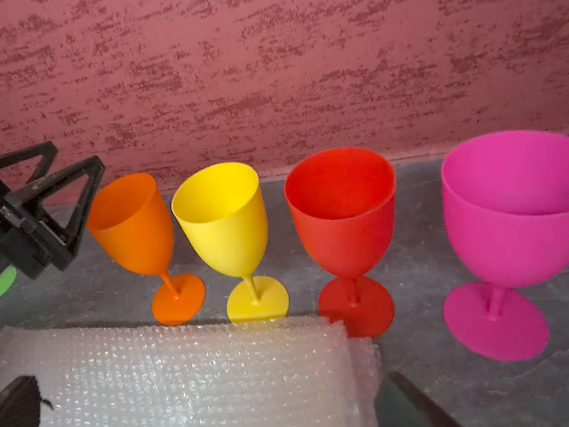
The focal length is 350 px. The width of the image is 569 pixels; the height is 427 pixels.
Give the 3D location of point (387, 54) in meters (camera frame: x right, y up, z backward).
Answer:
(0.125, 0.192, -0.489)

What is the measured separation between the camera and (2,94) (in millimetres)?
526

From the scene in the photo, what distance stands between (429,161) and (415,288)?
20.4cm

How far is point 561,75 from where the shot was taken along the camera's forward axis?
51.1cm

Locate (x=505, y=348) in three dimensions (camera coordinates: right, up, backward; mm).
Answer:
(182, -108, -362)

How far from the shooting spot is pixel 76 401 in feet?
1.097

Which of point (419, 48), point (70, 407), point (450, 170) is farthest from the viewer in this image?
point (419, 48)

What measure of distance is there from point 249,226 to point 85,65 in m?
0.405

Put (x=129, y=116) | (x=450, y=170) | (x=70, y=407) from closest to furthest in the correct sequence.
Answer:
(x=450, y=170)
(x=70, y=407)
(x=129, y=116)

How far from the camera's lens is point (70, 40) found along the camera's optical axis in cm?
46.6

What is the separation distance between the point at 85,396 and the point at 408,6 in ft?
1.810

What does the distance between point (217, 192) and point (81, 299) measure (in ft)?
0.981

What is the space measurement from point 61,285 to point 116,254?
0.857ft

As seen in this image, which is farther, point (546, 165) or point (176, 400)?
point (176, 400)

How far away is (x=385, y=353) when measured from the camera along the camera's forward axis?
1.223 feet

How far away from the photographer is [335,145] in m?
0.581

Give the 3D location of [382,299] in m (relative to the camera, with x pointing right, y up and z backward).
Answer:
(0.096, -0.084, -0.409)

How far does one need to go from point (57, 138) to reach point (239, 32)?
0.400 m

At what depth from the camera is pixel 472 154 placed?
1.001ft

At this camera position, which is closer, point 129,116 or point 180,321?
point 180,321

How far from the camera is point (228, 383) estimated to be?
13.22 inches

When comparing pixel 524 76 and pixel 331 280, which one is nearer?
pixel 331 280

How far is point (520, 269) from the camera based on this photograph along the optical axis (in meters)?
0.282
